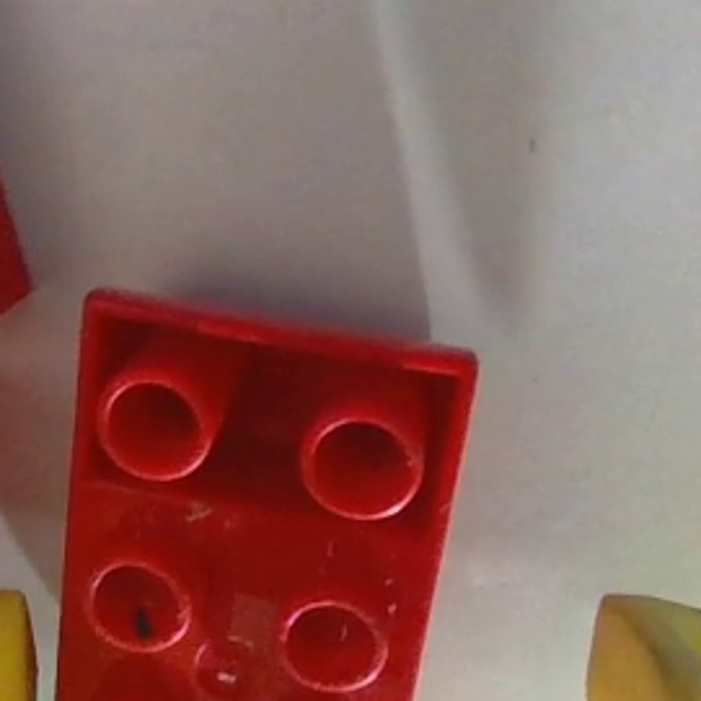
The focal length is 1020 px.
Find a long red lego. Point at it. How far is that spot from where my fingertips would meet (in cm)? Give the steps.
Where the fingertips would meet: pixel (314, 642), depth ≈ 9.4 cm
Long red lego: pixel (262, 474), depth ≈ 8.6 cm
Ahead = object depth − fingertip depth = 8.6 − 9.4 = -0.8 cm
Right of the fingertips ≈ -0.5 cm
Down from the fingertips ≈ -1.7 cm
Straight-line distance = √(ahead² + right² + down²) = √((-0.8)² + (-0.5)² + (-1.7)²) = 1.9 cm
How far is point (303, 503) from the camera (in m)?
0.084
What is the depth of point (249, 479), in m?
0.086
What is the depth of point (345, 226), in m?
0.095
